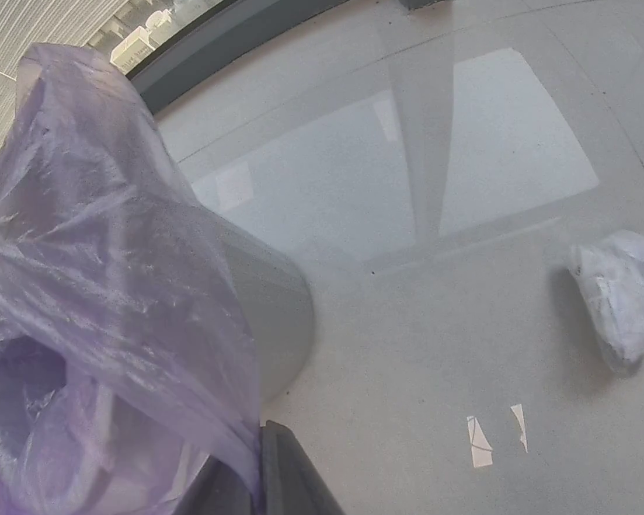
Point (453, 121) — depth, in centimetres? about 29.1 centimetres
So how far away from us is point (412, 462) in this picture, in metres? about 0.239 metres
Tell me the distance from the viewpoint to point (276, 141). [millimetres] about 352 millimetres
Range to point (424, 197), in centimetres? about 28.6 centimetres
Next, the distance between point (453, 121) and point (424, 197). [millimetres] about 89 millimetres
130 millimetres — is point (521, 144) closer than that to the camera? nope
